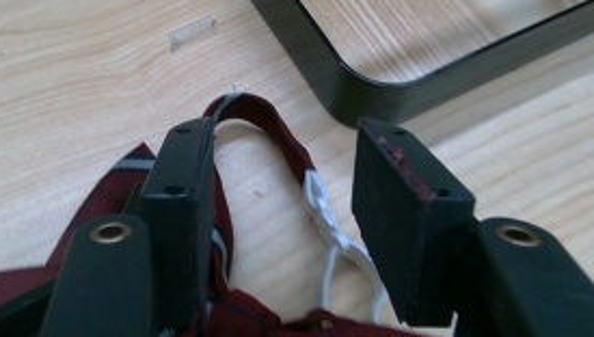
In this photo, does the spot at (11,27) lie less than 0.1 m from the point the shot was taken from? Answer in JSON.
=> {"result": false}
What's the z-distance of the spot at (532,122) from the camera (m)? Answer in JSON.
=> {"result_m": 0.185}
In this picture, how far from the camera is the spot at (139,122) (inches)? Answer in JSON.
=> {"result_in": 6.6}
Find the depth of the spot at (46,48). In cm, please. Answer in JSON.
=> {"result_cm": 17.6}
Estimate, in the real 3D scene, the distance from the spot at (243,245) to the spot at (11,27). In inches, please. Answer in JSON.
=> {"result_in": 5.2}
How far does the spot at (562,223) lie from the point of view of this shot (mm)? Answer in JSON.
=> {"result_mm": 169}
